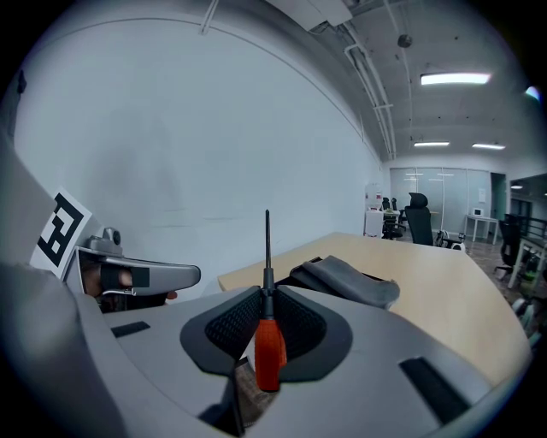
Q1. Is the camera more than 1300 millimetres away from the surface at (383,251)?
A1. No.

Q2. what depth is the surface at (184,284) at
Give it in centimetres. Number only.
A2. 10.8

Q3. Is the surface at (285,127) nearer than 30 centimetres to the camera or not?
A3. No.

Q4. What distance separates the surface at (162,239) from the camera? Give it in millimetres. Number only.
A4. 342

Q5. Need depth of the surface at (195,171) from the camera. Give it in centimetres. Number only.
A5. 39.5

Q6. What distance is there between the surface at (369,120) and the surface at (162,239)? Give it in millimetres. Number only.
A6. 3775

